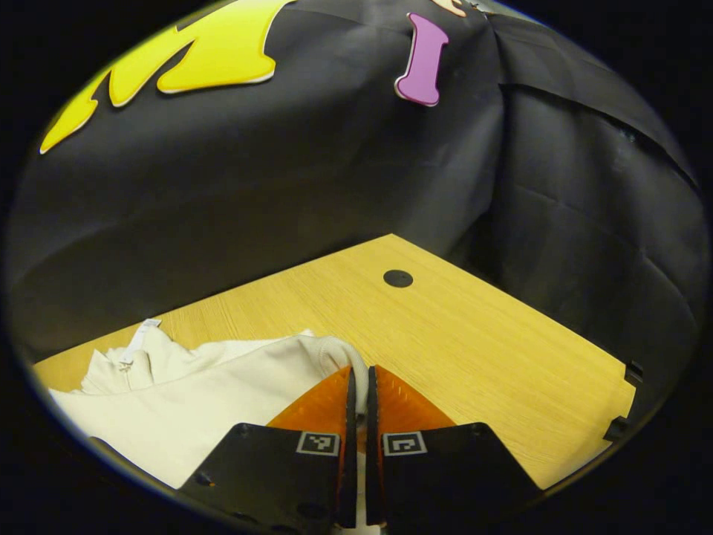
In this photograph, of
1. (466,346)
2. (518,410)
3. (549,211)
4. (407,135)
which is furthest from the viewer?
(549,211)

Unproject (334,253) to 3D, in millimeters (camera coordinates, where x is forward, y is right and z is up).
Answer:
(444, -41, 29)

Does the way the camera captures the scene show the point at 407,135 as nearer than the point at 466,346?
No

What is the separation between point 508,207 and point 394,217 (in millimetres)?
388

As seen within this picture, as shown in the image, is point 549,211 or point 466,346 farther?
point 549,211

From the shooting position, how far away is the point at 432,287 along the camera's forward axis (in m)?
0.374

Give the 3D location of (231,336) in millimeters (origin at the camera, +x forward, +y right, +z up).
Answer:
(276, -169, -103)

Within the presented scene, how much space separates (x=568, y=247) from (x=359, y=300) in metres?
0.709

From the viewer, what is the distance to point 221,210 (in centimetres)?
26.4

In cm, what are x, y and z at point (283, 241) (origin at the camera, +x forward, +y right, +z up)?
(36.4, -11.7, 4.6)

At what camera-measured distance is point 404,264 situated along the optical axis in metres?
0.429

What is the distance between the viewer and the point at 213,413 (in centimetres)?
15.5

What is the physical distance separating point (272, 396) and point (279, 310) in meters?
0.156

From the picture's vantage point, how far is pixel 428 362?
24.9 centimetres

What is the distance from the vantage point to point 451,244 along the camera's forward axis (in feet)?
2.115

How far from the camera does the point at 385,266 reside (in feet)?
1.370

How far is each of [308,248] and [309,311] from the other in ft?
0.446

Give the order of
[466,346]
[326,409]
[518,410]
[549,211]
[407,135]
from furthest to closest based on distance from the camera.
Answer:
[549,211] → [407,135] → [466,346] → [518,410] → [326,409]

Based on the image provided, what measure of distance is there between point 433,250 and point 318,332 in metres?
0.453

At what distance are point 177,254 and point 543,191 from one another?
2.656 feet

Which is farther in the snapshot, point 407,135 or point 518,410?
point 407,135

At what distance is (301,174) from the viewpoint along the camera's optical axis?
308mm

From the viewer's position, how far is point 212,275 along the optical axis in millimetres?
307
